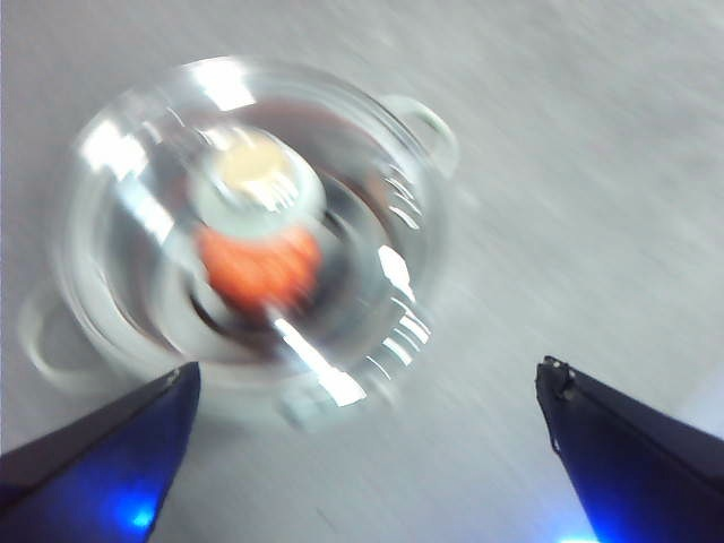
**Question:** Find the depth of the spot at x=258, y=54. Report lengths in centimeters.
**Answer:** 55.0 centimetres

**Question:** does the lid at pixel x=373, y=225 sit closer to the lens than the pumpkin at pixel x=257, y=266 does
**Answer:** no

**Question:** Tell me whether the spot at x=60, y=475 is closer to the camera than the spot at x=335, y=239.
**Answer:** yes

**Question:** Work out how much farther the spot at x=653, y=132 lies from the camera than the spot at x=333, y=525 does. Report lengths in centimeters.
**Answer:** 17.0 centimetres

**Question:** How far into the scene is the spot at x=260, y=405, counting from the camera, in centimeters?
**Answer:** 30.9 centimetres

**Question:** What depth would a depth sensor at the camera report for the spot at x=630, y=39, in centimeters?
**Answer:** 61.9 centimetres

